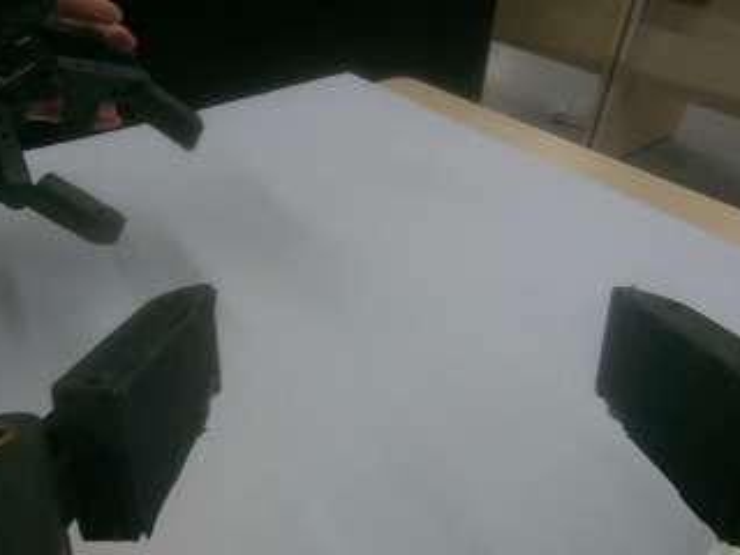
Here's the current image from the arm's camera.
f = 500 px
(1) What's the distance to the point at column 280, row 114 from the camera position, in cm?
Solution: 54.9cm
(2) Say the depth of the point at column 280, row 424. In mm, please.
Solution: 248mm
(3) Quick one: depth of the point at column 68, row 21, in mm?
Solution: 283mm
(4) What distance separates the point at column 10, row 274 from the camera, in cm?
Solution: 33.9cm
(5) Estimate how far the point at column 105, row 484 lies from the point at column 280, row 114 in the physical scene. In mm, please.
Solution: 531mm
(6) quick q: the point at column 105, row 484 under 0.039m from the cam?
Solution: no
